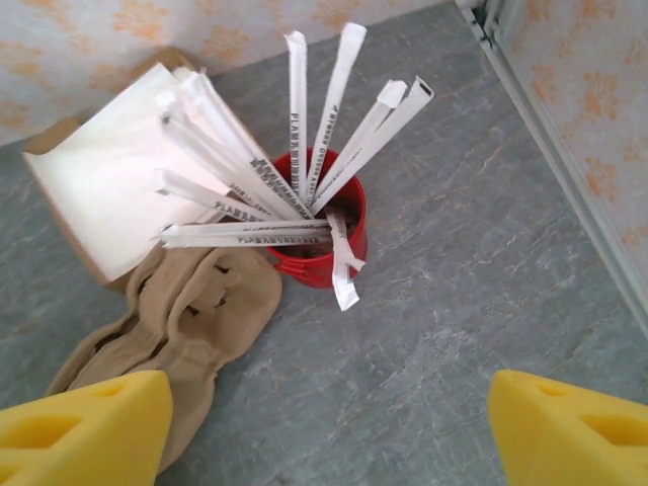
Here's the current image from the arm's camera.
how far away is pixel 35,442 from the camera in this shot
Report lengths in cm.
7.1 cm
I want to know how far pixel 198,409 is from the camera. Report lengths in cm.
35.3 cm
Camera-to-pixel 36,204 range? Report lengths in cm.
47.9 cm
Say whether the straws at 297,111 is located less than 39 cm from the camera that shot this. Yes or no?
yes
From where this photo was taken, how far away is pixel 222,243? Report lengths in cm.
26.7 cm
